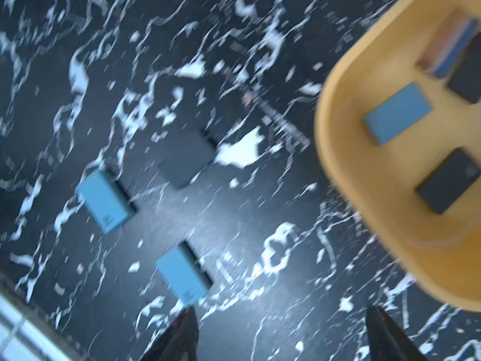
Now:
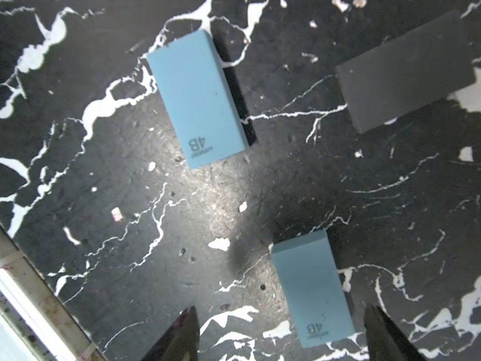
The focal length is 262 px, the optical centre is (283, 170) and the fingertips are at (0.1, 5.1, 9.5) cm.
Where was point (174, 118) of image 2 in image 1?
[95, 211]
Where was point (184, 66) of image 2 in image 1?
[94, 186]
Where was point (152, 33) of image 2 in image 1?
[79, 176]
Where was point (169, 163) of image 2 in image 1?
[99, 233]
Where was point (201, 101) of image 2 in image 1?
[103, 200]
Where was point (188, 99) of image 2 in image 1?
[97, 201]
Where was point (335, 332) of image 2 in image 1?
[198, 294]
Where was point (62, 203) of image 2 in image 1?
[51, 272]
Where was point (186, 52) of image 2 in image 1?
[92, 181]
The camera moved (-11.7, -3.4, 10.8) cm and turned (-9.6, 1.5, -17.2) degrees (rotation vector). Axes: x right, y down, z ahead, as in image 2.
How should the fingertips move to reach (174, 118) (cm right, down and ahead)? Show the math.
Same point in image 1: (95, 211)
Lens distortion: small
With the camera's turn undone = (95, 211) rotated by (9.6, -1.5, 17.2) degrees = (86, 108)
Disparity in x = 86 - 174 = -88 px
Pixels from centre = 86 - 283 = -197 px
Depth = (focal length · move right - pixels from centre · move ahead) / disparity = (262 · (-11.7) - (-197) · 10.8) / (-88) = (-3065.4 - (-2127.6)) / (-88) = -937.8 / (-88) = 10.7 cm
Right of the camera = (x - centre x) · depth / focal length = (174 - 283) · 10.7 / 262 = -4.5 cm
Down from the camera = (y - centre y) · depth / focal length = (118 - 170) · 10.7 / 262 = -2.1 cm
From the fingertips = (right, down, depth) - fingertips = (-4.5, -2.1, 10.7) - (0.1, 5.1, 9.5) = (-4.6, -7.2, 1.2) cm
Between the fingers? no
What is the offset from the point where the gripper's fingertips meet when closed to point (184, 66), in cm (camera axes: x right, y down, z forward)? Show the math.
Same point in image 1: (94, 186)
Lens distortion: small
With the camera's turn undone = (94, 186) rotated by (9.6, -1.5, 17.2) degrees = (90, 82)
Disparity in x = 90 - 184 = -94 px
Pixels from centre = 90 - 283 = -193 px
Depth = (focal length · move right - pixels from centre · move ahead) / disparity = (262 · (-11.7) - (-193) · 10.8) / (-94) = (-3065.4 - (-2084.4)) / (-94) = -981 / (-94) = 10.4 cm
Right of the camera ≈ -4.0 cm
Down from the camera ≈ -3.9 cm
From the fingertips = (right, down, depth) - fingertips = (-4.0, -3.9, 10.4) - (0.1, 5.1, 9.5) = (-4.1, -9.0, 0.9) cm
Between the fingers? no
